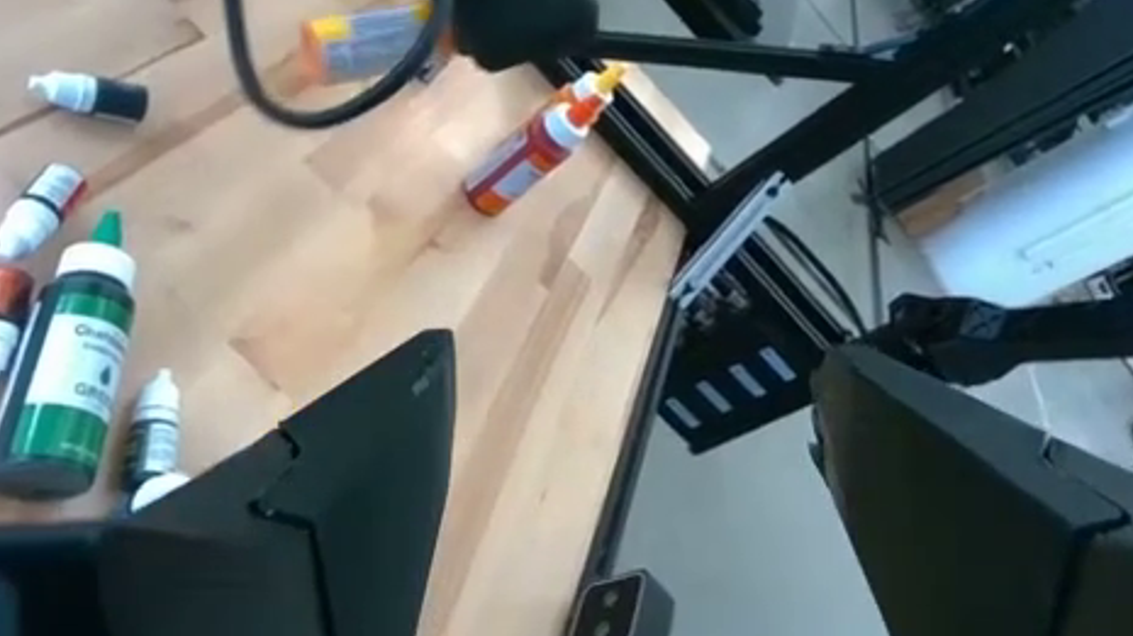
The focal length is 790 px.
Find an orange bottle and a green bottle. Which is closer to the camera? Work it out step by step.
Orange bottle: pixel (542, 147), depth ≈ 50.5 cm
Green bottle: pixel (42, 456), depth ≈ 26.3 cm
Depths: 26.3 < 50.5
Answer: green bottle
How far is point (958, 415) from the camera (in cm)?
8.1
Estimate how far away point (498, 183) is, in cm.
52.9
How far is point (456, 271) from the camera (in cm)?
50.0
